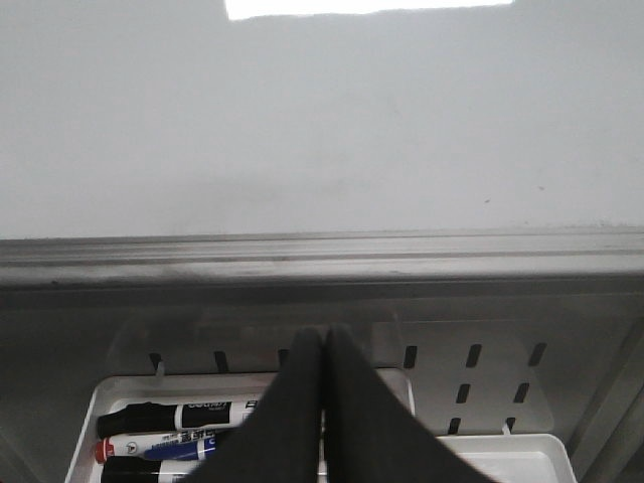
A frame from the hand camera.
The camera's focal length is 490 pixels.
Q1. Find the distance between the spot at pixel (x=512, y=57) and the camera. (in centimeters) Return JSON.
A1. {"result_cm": 20.1}

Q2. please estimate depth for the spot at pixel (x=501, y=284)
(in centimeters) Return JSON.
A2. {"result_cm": 19.8}

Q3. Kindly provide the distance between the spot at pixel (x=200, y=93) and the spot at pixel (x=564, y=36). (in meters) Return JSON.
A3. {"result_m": 0.149}

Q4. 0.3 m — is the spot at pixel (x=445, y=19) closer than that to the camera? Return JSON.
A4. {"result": true}

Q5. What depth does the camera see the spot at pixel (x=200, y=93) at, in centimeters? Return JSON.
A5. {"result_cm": 20.4}

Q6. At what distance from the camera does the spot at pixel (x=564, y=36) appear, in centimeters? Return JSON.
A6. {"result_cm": 20.1}

